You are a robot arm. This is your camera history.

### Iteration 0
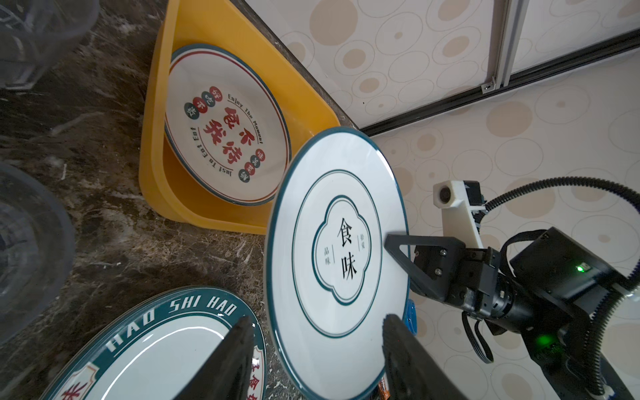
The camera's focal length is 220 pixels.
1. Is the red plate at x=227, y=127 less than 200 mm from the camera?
No.
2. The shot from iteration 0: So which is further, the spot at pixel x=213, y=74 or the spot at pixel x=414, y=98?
The spot at pixel x=414, y=98.

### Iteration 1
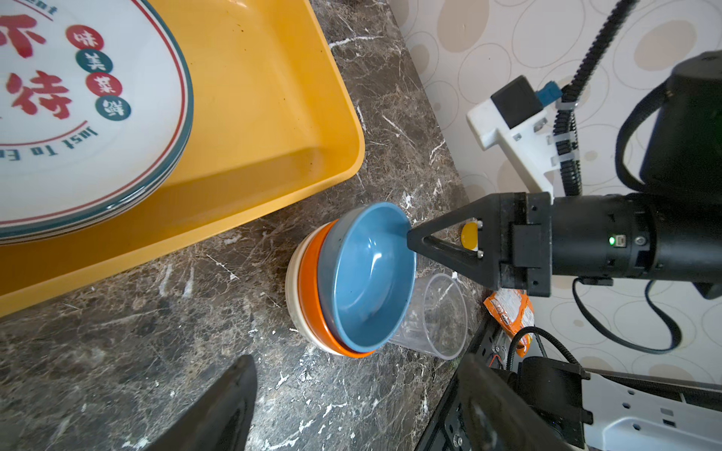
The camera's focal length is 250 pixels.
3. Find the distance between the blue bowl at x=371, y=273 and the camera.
About 245 mm.

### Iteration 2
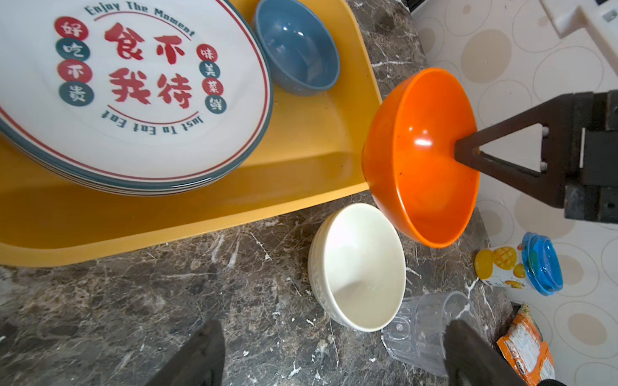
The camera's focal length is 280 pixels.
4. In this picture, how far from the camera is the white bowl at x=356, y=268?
About 337 mm.
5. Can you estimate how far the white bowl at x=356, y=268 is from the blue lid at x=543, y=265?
About 336 mm.

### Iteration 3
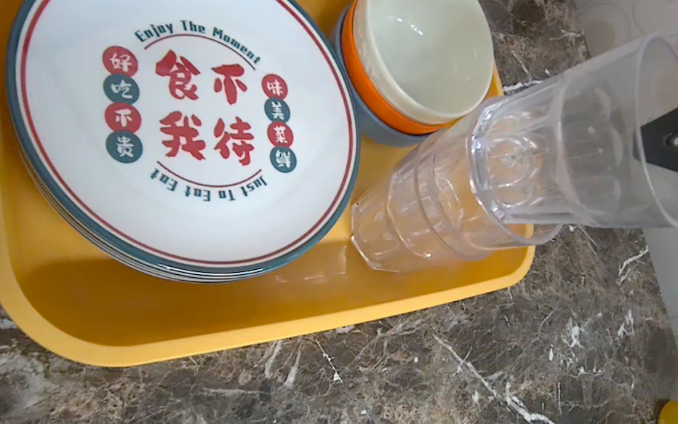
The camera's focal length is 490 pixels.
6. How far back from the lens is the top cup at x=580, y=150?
About 223 mm.
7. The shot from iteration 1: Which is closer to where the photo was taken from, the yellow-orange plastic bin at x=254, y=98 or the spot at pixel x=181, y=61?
The spot at pixel x=181, y=61.
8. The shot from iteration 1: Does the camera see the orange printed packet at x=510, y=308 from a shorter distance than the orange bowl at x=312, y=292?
No.
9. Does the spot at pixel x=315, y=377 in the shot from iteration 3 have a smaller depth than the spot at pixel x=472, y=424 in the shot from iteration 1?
No.
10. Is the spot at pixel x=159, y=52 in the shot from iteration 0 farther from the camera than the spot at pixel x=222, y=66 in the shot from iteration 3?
No.
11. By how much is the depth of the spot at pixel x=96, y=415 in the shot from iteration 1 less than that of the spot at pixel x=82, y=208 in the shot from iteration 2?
57 mm.
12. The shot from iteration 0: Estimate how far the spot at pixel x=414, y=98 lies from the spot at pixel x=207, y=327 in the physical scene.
About 791 mm.
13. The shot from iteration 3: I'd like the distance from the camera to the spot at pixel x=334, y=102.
About 347 mm.
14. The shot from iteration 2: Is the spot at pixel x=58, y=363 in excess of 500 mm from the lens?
No.
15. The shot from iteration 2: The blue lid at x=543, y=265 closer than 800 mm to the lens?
Yes.
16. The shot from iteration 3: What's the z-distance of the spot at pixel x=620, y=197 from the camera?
About 218 mm.
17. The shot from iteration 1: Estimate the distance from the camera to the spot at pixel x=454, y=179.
About 546 mm.
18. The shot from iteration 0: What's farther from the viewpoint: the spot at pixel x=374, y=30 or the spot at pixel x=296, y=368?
The spot at pixel x=374, y=30.
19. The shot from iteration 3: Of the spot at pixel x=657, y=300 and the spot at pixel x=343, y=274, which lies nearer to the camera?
The spot at pixel x=343, y=274.
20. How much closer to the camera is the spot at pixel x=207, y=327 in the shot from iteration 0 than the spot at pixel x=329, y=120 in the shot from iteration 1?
55 mm.
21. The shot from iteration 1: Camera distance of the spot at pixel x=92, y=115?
About 172 mm.
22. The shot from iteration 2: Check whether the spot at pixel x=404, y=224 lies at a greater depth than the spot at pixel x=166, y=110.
No.
